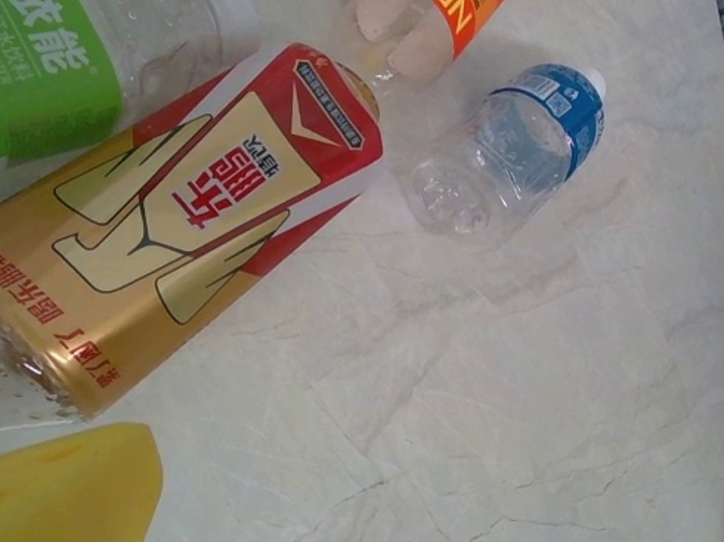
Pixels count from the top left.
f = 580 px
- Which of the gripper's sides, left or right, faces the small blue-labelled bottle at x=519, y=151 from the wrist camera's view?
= right
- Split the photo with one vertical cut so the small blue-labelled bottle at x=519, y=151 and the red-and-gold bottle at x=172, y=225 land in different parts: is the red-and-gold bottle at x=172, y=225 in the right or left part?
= left
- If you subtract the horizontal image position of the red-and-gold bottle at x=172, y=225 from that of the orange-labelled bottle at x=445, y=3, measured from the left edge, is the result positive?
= yes
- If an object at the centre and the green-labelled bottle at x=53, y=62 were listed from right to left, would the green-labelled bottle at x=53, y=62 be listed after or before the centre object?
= after
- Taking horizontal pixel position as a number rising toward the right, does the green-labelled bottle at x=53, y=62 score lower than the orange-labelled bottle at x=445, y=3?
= yes
